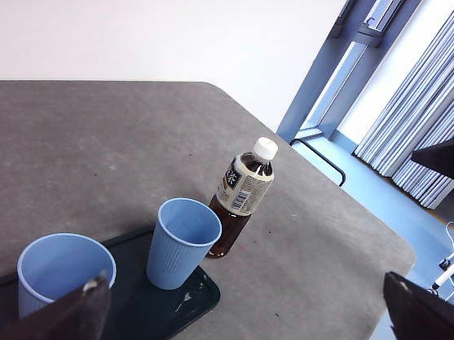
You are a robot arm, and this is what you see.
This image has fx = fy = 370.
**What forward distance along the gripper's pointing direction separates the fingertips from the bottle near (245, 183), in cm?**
Roughly 38.3 centimeters.

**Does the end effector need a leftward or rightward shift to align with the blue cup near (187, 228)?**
Left.

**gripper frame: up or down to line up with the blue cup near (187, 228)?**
Down.

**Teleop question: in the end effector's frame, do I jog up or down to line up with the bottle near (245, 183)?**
Down.

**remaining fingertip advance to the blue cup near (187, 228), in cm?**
Roughly 36.0 centimeters.

